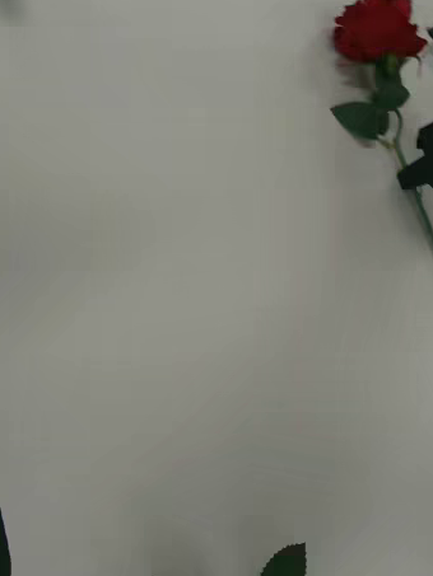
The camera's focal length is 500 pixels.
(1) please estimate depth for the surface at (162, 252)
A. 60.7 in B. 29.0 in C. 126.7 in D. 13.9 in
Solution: D. 13.9 in
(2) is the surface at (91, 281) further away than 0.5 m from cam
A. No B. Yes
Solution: A. No
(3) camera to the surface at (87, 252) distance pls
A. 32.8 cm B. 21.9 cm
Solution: A. 32.8 cm
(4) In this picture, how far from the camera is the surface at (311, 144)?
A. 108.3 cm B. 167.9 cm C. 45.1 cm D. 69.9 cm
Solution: C. 45.1 cm
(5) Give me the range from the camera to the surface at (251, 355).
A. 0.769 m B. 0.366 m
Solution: B. 0.366 m
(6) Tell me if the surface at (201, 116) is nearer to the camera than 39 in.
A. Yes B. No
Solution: A. Yes
